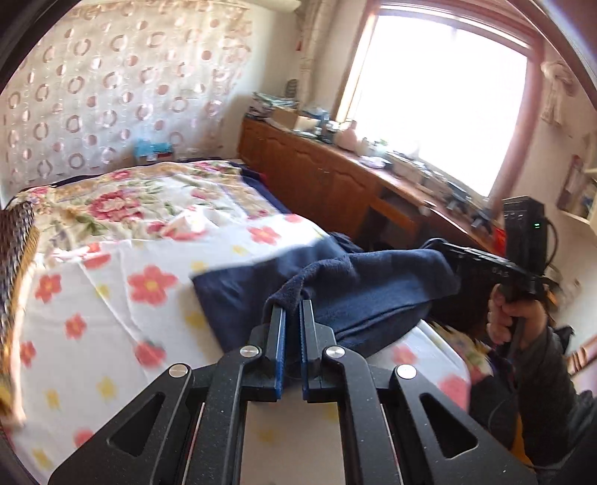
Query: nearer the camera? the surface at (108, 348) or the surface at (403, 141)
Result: the surface at (108, 348)
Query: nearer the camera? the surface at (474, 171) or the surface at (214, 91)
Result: the surface at (474, 171)
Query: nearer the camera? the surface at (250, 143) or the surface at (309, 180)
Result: the surface at (309, 180)
